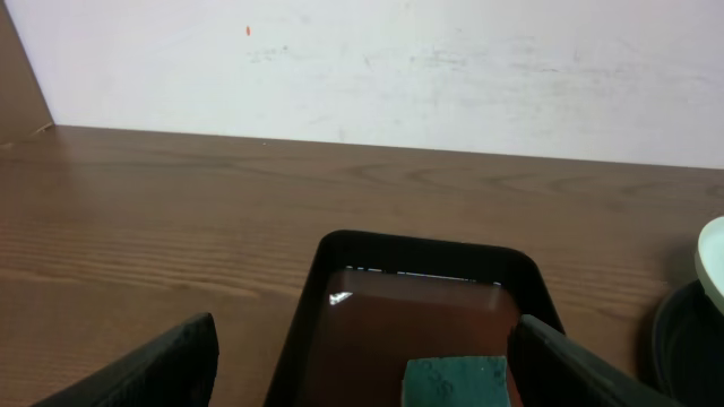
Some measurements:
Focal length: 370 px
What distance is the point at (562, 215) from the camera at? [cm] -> 45.9 cm
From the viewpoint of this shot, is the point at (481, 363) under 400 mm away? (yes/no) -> Yes
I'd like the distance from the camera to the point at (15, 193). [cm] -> 42.4 cm
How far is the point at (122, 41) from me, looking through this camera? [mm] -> 515 mm
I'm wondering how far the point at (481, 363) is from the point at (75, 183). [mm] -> 499 mm
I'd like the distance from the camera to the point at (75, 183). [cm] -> 44.9 cm
